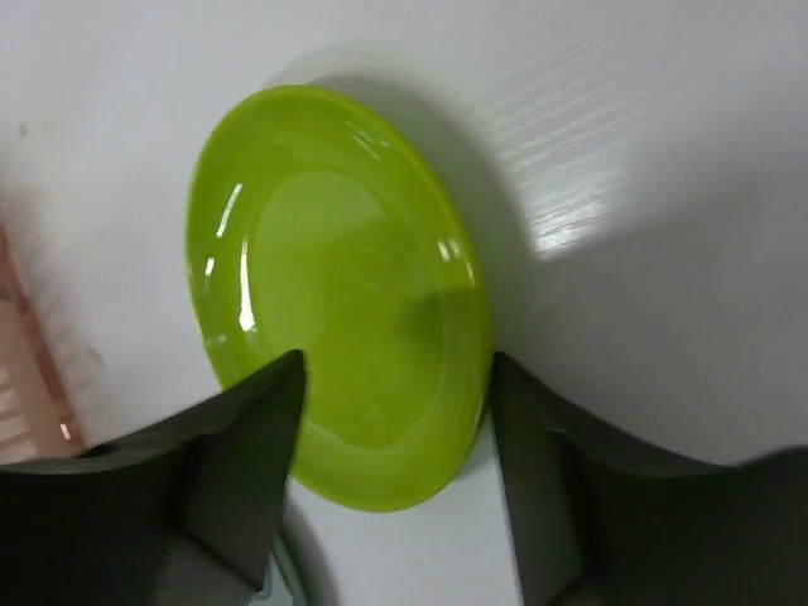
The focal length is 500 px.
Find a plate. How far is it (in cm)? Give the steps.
Location: (341, 292)
Edge pixels: (263, 91), (414, 505)
Apparent size = √((414 − 263)² + (505 − 91)²) = 441 px
Physical size ≈ 14.3 cm
Distance = focal length × physical size ÷ apparent size = 500 × 14.3 ÷ 441 = 16.2 cm
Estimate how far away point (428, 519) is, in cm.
18.3
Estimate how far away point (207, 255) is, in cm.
21.2
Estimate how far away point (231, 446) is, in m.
0.088
